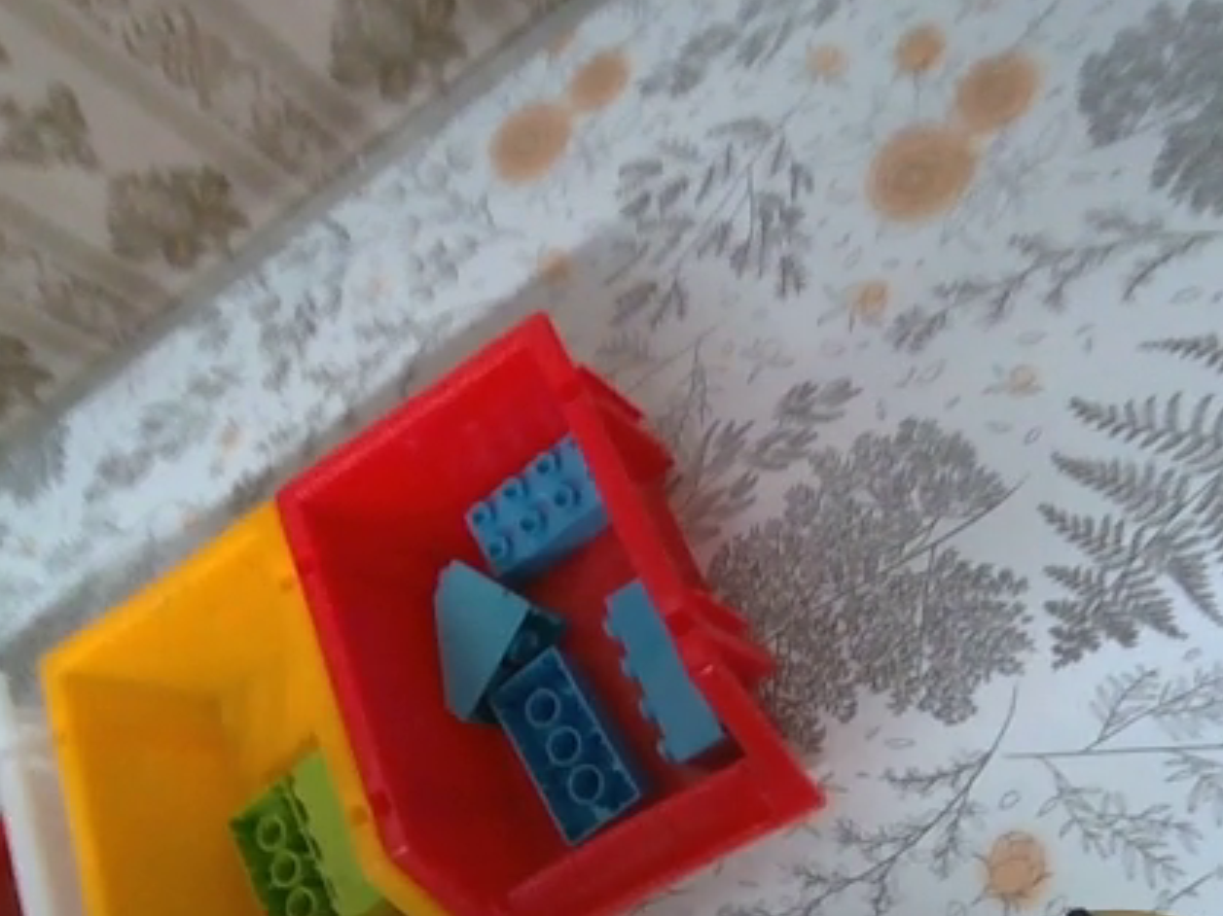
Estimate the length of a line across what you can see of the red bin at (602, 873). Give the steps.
Physical size ≈ 18.3 cm
Opposite edges: (403, 405), (648, 895)
Size in the image = sqrt((648 - 403)^2 + (895 - 405)^2) = 548 px
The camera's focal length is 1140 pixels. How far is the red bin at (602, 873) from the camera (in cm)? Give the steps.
Distance from the camera = focal length * physical size / size in the image = 1140 * 18.3 / 548 = 38.1 cm
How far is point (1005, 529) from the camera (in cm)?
38.1
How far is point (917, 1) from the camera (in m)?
0.45
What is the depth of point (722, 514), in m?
0.42
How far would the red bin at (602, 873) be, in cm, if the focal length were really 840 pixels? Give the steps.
Distance from the camera = focal length * physical size / size in the image = 840 * 18.3 / 548 = 28.1 cm
